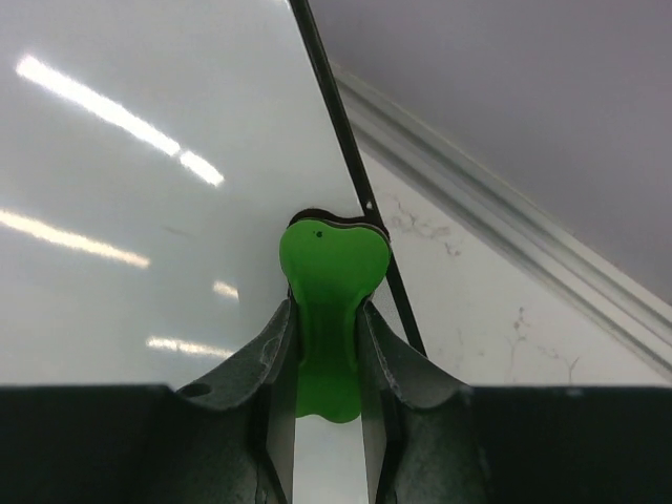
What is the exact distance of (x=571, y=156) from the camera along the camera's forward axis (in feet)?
0.842

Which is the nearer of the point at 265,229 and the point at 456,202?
the point at 265,229

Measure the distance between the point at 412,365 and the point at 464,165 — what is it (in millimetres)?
254

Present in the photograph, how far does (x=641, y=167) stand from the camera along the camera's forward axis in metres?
0.227

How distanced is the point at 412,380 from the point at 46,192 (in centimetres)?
15.8

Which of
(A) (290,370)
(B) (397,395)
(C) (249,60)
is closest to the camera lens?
(B) (397,395)

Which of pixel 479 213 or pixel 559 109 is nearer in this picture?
pixel 559 109

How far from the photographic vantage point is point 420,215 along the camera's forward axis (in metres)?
0.277

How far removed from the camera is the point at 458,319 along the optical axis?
253mm

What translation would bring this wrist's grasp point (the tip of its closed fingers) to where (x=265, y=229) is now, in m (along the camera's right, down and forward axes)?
(-0.025, -0.030, 0.009)

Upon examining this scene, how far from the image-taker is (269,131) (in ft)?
0.480

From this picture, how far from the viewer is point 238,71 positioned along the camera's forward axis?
13.9 cm

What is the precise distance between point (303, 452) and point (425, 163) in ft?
0.710

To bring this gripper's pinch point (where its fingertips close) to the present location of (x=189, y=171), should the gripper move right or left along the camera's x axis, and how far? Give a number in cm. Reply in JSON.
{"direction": "left", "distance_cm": 5.3}

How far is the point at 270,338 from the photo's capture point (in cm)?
10.5

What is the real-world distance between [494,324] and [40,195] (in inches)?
9.46

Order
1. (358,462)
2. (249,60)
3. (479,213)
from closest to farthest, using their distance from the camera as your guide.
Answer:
1. (249,60)
2. (358,462)
3. (479,213)

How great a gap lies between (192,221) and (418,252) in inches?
6.10

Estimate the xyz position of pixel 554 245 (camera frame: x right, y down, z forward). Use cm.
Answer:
(14.9, -0.5, 27.5)

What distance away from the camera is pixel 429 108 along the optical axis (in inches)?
12.70

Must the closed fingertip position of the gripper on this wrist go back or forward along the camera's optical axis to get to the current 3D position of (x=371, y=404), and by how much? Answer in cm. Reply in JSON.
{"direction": "back", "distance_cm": 5.3}

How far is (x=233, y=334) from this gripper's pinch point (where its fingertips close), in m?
0.051

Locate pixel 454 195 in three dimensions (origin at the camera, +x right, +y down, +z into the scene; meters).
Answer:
(0.086, -0.041, 0.295)

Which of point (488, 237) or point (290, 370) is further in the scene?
point (488, 237)

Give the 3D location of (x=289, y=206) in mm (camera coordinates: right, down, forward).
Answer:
(-17, -18, 154)

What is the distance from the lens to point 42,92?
14.2 cm
